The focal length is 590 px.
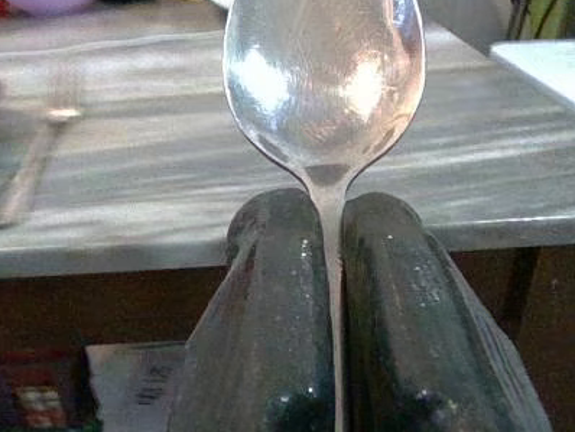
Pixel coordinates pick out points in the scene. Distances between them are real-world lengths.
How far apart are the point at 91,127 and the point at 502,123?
283 millimetres

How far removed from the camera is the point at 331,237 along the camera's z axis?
10.7 cm

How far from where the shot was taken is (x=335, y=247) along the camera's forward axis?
104 mm

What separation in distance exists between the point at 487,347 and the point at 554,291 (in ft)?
1.012

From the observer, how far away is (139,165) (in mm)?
349

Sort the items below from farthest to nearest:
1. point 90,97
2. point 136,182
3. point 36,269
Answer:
point 90,97 → point 136,182 → point 36,269

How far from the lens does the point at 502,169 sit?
0.345 meters

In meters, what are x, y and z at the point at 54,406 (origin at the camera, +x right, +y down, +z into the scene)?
(-0.384, 0.313, 0.969)

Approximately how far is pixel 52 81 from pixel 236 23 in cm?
41.5

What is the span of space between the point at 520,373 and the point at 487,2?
97.8 cm

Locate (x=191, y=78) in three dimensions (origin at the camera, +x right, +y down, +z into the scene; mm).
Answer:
(-83, -118, 496)

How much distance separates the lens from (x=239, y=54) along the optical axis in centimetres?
12.2

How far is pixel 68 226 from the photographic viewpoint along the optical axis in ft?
0.958

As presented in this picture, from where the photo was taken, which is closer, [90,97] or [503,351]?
[503,351]

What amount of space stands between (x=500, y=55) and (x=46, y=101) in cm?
43.0

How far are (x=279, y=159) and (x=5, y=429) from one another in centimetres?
104.8

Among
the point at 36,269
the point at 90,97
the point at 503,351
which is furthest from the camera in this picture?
the point at 90,97

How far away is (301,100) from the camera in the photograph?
0.388 feet

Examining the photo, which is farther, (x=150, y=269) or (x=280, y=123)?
(x=150, y=269)

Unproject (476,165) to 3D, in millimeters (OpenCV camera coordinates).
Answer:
(111, -30, 349)

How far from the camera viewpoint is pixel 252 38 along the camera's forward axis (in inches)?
4.78

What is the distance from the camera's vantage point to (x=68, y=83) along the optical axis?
482 millimetres

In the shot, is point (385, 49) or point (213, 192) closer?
point (385, 49)
